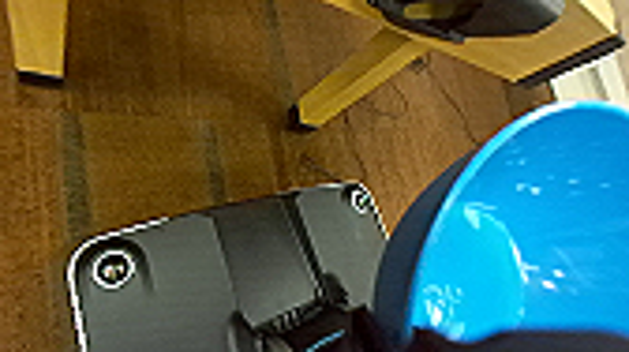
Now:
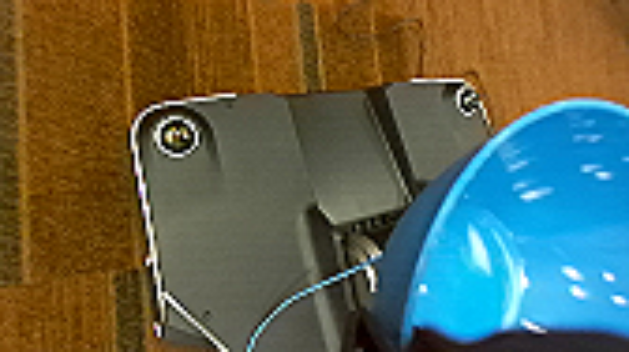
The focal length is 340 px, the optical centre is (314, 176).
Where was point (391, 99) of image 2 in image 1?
[301, 207]
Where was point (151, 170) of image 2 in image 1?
[88, 302]
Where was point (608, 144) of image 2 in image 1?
hidden
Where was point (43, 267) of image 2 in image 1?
out of view
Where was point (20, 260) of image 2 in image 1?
out of view
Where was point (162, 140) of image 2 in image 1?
[99, 275]
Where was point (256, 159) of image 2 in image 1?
[186, 278]
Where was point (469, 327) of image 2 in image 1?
out of view
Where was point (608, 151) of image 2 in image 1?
hidden
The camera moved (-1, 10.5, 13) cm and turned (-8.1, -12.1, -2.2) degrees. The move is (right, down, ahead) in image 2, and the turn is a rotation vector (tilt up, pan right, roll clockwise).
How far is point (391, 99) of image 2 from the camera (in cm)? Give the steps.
In image 1: (301, 207)
Lens distortion: small
Corrected for the turn = (301, 207) rotated by (8.1, 12.1, 2.2) degrees = (373, 160)
Parallax in y = 160 − 99 = 61 px
Pixels from centre = 160 − 176 = -16 px
Depth = (focal length × move down − pixels from centre × move ahead) / parallax = (340 × 10.5 − (-16) × 13) / 61 = (3570 − (-208)) / 61 = 3778 / 61 = 61.9 cm
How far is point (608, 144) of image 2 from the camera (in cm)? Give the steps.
In image 1: hidden, so can't triangulate
Depth by eye ≈ 14.6 cm
